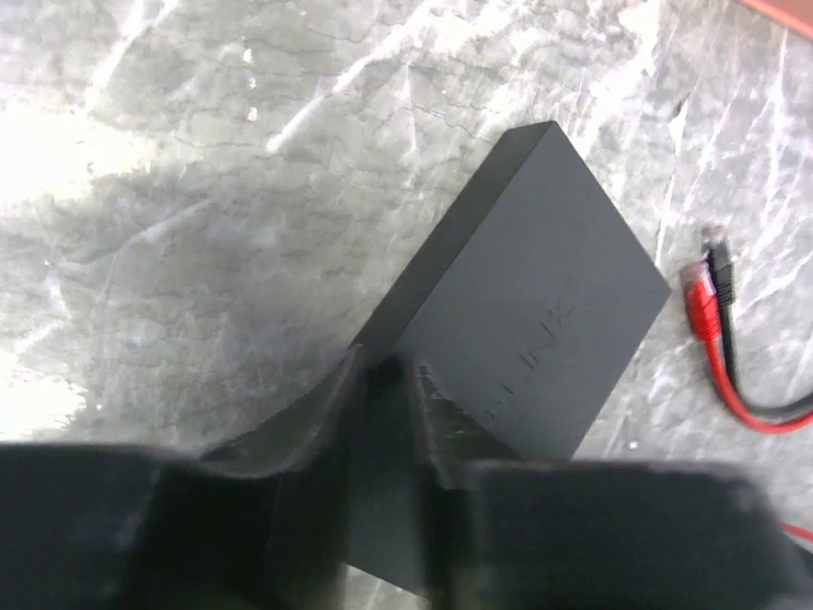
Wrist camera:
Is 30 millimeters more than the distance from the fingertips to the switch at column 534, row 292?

Nope.

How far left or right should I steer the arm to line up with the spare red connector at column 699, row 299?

Right by 0.156 meters.

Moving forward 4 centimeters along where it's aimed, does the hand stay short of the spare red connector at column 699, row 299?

Yep.

